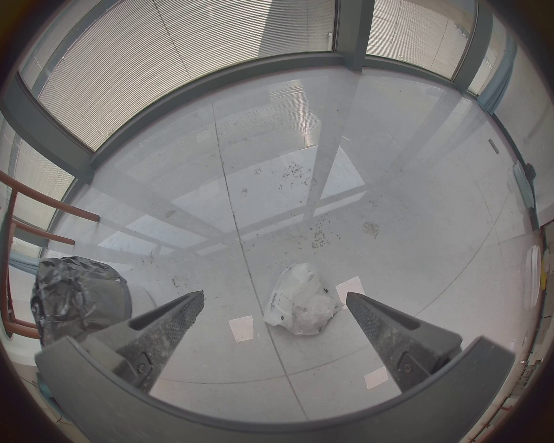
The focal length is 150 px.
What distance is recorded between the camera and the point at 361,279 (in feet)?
0.721

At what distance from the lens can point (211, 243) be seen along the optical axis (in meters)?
0.294

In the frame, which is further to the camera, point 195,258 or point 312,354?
point 195,258

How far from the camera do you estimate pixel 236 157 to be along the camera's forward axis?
1.129 ft

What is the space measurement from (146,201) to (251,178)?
0.325 meters

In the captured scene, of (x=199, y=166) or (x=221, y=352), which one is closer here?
(x=221, y=352)

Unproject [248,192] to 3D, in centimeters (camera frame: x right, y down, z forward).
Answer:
(-5.8, -6.5, 31.3)

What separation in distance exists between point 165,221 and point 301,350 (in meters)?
0.401

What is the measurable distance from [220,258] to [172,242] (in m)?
0.134

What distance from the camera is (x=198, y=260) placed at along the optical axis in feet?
0.935

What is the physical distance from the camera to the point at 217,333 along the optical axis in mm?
234

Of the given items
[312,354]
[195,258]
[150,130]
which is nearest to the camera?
[312,354]

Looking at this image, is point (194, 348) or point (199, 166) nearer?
point (194, 348)

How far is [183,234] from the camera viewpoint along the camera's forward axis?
307mm

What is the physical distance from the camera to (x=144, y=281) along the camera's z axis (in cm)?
27.9

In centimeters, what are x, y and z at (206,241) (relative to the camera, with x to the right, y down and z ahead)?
(-14.5, 3.8, 29.6)

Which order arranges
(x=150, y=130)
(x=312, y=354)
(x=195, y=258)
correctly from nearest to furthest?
(x=312, y=354) < (x=195, y=258) < (x=150, y=130)

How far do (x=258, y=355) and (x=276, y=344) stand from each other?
0.144 feet

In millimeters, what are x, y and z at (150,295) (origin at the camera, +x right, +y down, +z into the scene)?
(-296, 172, 267)

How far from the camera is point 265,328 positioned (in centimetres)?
22.9

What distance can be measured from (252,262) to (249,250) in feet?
0.076

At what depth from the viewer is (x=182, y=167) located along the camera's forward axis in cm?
36.7

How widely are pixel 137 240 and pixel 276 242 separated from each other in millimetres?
380
